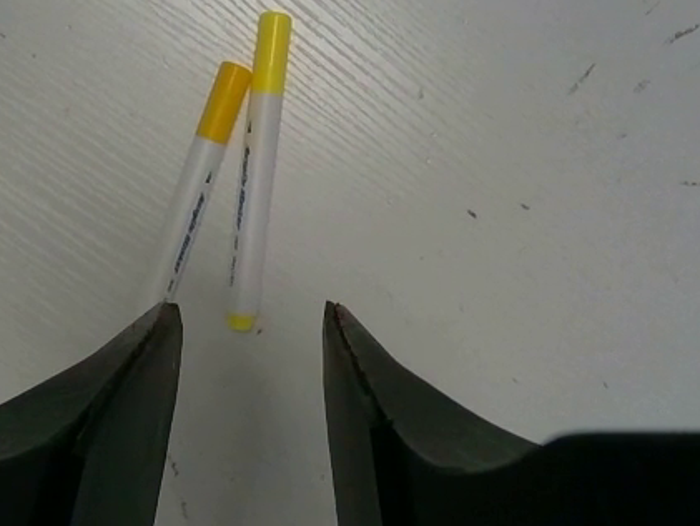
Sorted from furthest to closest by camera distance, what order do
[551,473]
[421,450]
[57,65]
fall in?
[57,65] > [421,450] > [551,473]

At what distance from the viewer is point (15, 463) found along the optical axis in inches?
2.25

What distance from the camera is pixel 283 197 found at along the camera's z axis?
0.258 metres

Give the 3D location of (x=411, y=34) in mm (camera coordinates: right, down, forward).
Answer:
(24, -89, 255)

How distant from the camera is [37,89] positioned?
0.777ft

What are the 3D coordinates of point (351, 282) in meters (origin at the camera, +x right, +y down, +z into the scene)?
(0.000, 0.008, 0.267)

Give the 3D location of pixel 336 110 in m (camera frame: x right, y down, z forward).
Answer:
(-0.006, -0.060, 0.255)

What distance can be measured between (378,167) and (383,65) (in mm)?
39

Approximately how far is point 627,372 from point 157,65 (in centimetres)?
23.3

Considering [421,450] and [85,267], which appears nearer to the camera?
[421,450]

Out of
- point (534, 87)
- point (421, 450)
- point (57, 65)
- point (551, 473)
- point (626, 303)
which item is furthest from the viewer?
point (626, 303)

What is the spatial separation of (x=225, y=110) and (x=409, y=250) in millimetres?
92

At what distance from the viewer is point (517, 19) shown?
260 mm

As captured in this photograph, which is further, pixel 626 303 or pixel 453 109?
pixel 626 303

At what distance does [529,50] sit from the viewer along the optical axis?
10.36 inches

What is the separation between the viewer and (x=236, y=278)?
25.4cm

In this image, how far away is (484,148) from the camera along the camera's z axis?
0.875 ft

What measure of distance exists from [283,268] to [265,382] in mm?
48

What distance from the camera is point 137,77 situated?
0.242m

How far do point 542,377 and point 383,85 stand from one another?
0.456 ft

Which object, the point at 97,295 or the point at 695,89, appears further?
the point at 695,89

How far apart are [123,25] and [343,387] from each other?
18.9 centimetres

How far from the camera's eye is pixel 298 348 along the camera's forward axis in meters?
0.269
